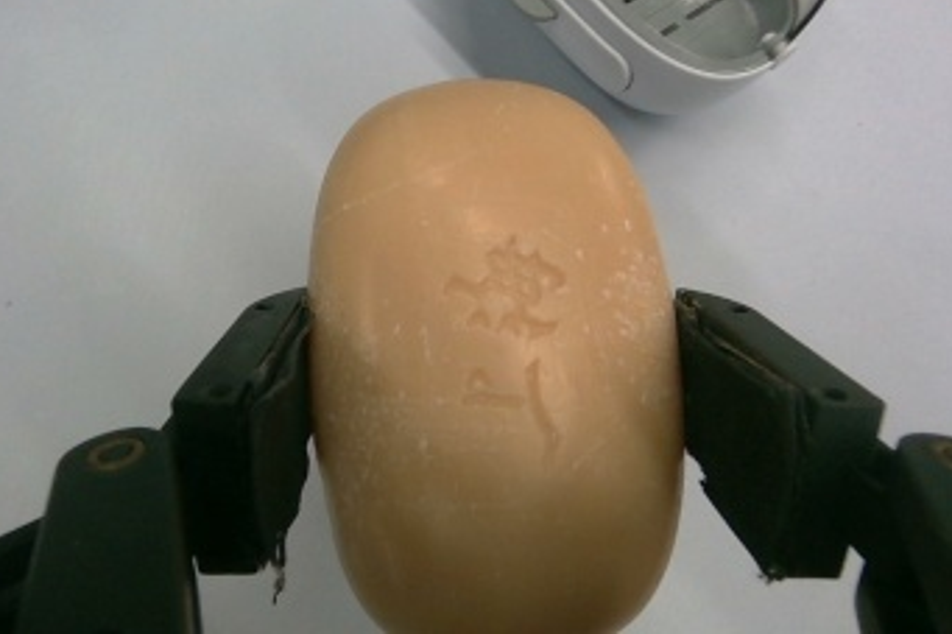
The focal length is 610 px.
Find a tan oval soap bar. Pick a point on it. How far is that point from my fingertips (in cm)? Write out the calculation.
Where the fingertips would meet: pixel (490, 333), depth ≈ 11.2 cm
Tan oval soap bar: pixel (498, 406), depth ≈ 7.5 cm
Ahead = object depth - fingertip depth = 7.5 - 11.2 = -3.7 cm
Right of the fingertips ≈ -0.2 cm
Down from the fingertips ≈ 0.7 cm
Straight-line distance = √(ahead² + right² + down²) = √((-3.7)² + (-0.2)² + 0.7²) = 3.8 cm
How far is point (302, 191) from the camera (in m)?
0.214
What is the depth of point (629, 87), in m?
0.199
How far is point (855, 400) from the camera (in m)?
0.068
